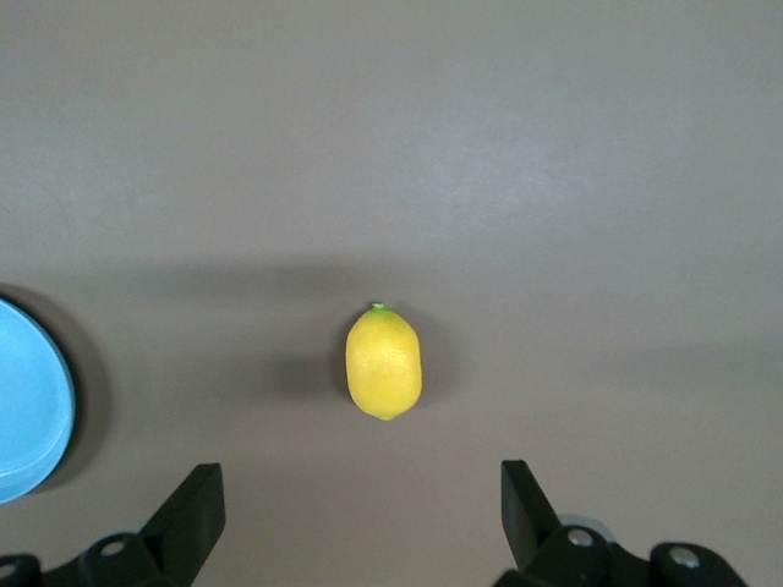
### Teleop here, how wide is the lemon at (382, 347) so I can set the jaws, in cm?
5 centimetres

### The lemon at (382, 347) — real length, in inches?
3 inches

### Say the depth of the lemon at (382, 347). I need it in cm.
35 centimetres

